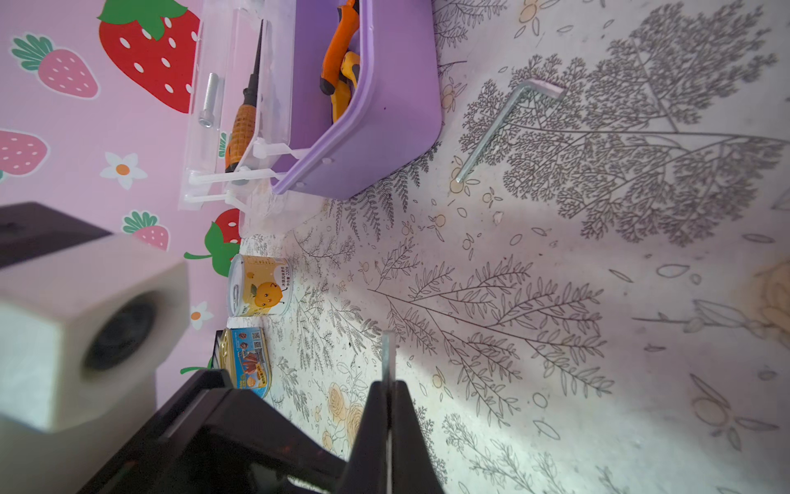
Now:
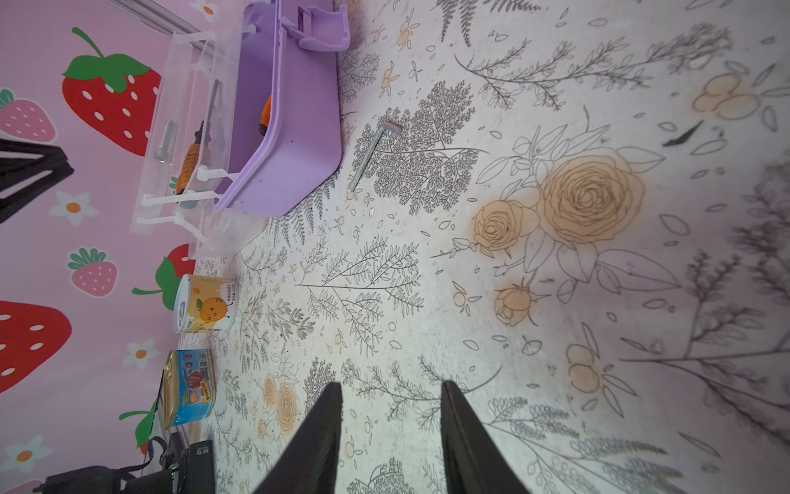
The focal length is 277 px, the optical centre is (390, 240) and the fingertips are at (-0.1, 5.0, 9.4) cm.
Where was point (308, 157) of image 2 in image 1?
[399, 129]
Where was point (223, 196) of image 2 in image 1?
[284, 176]
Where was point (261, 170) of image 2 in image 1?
[338, 148]
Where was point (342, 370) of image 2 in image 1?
[445, 425]
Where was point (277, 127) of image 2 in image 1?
[369, 90]
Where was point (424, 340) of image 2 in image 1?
[612, 447]
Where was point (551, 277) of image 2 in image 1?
out of view
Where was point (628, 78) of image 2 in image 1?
out of view
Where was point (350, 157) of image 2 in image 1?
[456, 130]
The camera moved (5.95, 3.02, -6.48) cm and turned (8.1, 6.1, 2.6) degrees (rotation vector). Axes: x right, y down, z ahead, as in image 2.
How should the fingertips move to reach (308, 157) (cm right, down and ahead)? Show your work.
In image 1: (399, 129)
Lens distortion: small
Corrected for the turn = (399, 129) rotated by (-8.1, -6.1, -2.6) degrees = (366, 172)
Parallax in x = 366 - 308 = 58 px
Pixels from centre = 366 - 390 = -24 px
Depth = (focal length · move right - pixels from centre · move ahead) / parallax = (277 · 5.95 - (-24) · (-6.48)) / 58 = (1648.15 - 155.52) / 58 = 1492.63 / 58 = 25.7 cm
Right of the camera ≈ -7.6 cm
Down from the camera ≈ -7.2 cm
From the fingertips = (right, down, depth) - fingertips = (-7.6, -7.2, 25.7) - (-0.1, 5.0, 9.4) = (-7.5, -12.2, 16.3) cm
Between the fingers? no
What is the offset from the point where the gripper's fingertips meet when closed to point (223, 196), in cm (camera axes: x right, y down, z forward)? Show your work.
In image 1: (284, 176)
Lens distortion: small
Corrected for the turn = (284, 176) rotated by (-8.1, -6.1, -2.6) degrees = (249, 220)
Parallax in x = 249 - 223 = 26 px
Pixels from centre = 249 - 390 = -141 px
Depth = (focal length · move right - pixels from centre · move ahead) / parallax = (277 · 5.95 - (-141) · (-6.48)) / 26 = (1648.15 - 913.68) / 26 = 734.47 / 26 = 28.2 cm
Right of the camera ≈ -16.9 cm
Down from the camera ≈ -4.2 cm
From the fingertips = (right, down, depth) - fingertips = (-16.9, -4.2, 28.2) - (-0.1, 5.0, 9.4) = (-16.8, -9.2, 18.8) cm
Between the fingers? no
